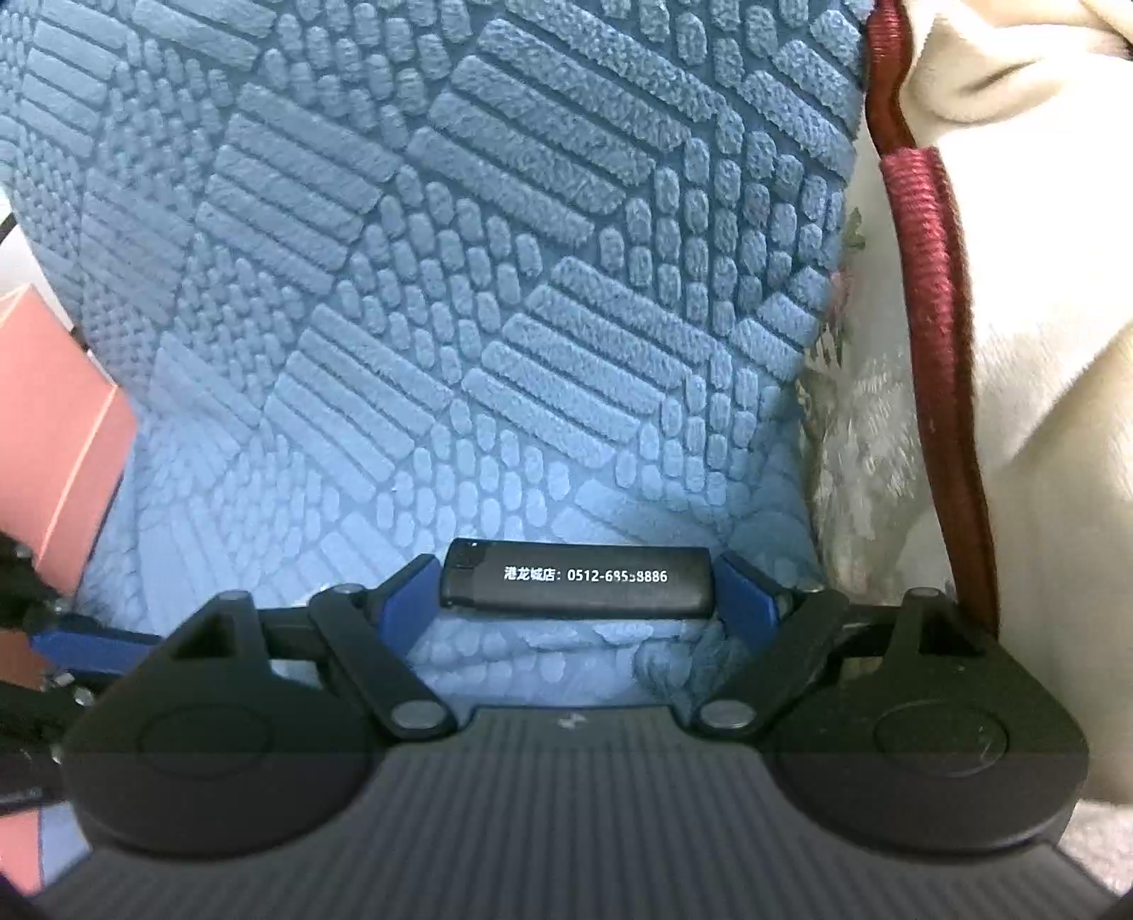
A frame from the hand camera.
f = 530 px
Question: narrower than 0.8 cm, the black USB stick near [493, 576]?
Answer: no

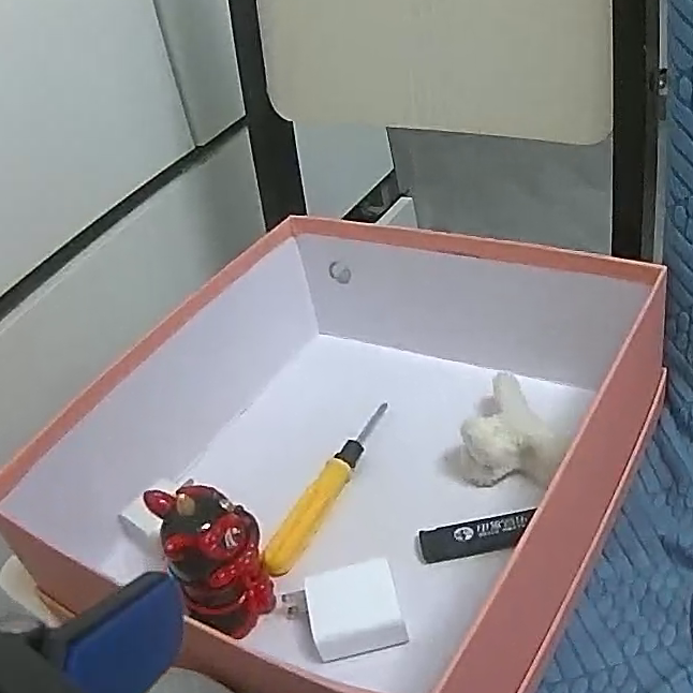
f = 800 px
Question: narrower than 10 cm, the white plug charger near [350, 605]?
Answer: yes

